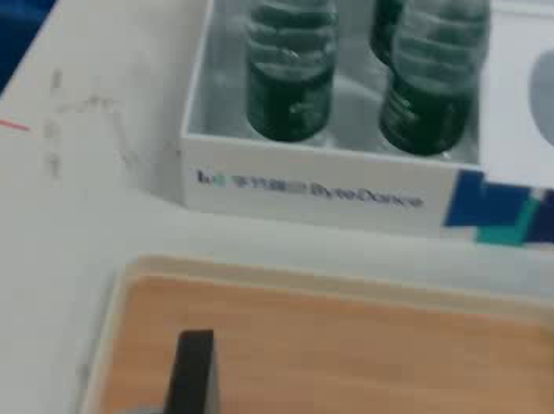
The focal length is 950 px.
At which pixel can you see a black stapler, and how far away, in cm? I can't tell, because I don't see any black stapler.
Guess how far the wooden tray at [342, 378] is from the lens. Maybe 59.2 cm.
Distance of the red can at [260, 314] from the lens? I can't answer that: there isn't a red can in the photo.
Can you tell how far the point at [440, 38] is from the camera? It's about 57.8 cm away.
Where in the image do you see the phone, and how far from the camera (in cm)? I can't spot any phone.
